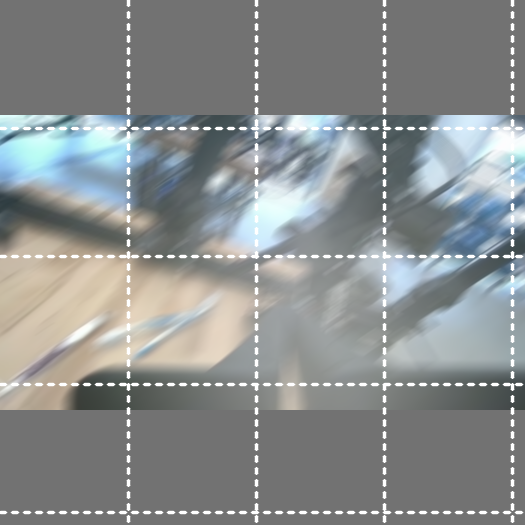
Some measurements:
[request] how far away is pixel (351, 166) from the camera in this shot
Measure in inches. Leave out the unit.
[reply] 13.6
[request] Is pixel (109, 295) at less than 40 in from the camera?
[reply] yes
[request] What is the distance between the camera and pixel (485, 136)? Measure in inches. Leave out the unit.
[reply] 139.2
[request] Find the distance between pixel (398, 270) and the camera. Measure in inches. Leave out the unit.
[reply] 139.7
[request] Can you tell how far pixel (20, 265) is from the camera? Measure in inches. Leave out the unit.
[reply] 17.1
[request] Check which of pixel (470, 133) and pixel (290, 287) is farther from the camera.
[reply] pixel (470, 133)
